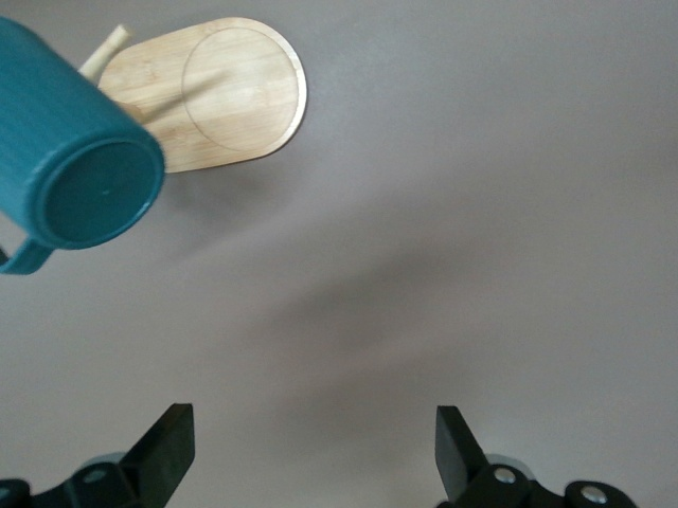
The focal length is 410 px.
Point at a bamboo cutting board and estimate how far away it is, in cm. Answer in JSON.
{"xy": [215, 87], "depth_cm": 41.9}
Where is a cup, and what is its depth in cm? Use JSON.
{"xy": [83, 168], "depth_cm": 19.4}
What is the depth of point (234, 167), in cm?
44.7
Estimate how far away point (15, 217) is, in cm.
18.8
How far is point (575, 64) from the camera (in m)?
0.42
